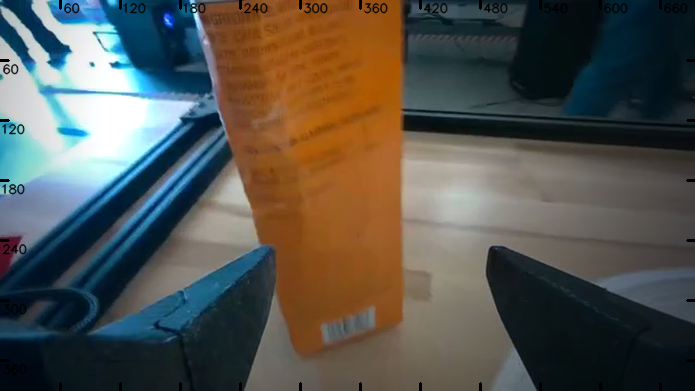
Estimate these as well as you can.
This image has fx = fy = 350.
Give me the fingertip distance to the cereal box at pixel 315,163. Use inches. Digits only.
1.7
